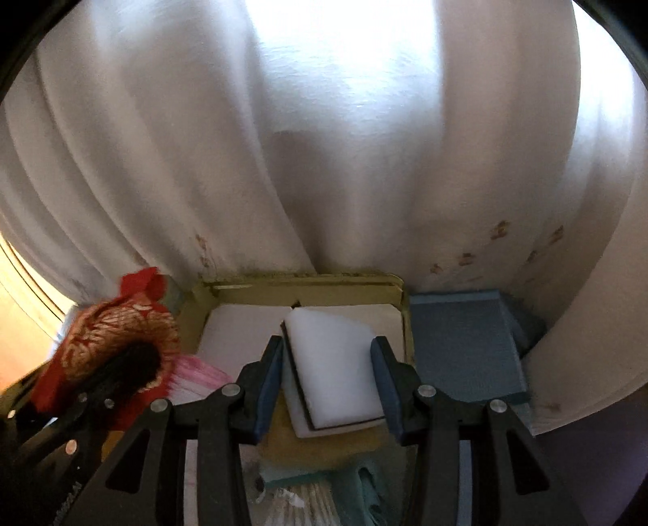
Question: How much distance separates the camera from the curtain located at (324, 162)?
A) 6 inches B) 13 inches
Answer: A

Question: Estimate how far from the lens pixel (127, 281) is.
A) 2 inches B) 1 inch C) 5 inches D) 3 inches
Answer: C

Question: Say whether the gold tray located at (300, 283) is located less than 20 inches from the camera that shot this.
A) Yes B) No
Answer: A

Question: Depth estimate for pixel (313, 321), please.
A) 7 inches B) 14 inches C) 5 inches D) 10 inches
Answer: C

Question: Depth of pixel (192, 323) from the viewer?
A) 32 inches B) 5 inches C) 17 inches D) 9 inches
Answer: D

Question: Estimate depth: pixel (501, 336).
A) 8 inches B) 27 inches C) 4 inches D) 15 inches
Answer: A

